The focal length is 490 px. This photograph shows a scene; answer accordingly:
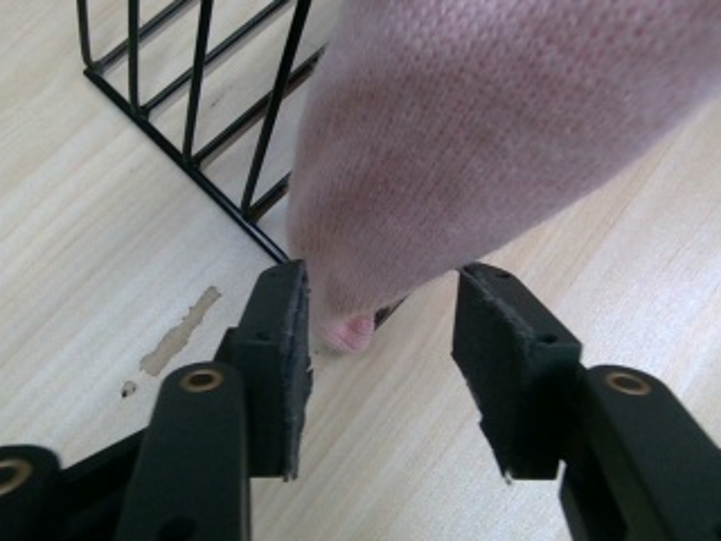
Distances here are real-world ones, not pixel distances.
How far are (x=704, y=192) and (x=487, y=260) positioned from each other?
3.77 inches

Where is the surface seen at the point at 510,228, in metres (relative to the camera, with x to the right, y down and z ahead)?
(0.025, -0.007, 0.083)

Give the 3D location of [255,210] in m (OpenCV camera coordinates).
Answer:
(-0.040, -0.023, 0.187)

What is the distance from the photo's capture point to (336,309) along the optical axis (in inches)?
4.37

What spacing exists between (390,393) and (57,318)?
0.13 metres

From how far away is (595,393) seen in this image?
0.223ft

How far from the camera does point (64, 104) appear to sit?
0.656 ft

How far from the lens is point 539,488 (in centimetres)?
17.2

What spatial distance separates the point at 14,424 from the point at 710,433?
24.9 centimetres

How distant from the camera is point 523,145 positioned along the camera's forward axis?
2.59 inches

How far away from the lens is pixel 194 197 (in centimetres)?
19.1

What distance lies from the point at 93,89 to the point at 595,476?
225mm

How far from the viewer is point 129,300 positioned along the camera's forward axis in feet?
0.59

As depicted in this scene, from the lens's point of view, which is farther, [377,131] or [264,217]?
[264,217]

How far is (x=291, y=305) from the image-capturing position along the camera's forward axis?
0.09m

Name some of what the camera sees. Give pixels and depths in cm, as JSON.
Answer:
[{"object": "small scuff", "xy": [181, 330], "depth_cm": 17.8}, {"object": "rack", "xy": [190, 111], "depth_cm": 16.8}]

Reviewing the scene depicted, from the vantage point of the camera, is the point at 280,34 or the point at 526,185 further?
the point at 280,34

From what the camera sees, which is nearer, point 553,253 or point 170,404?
point 170,404
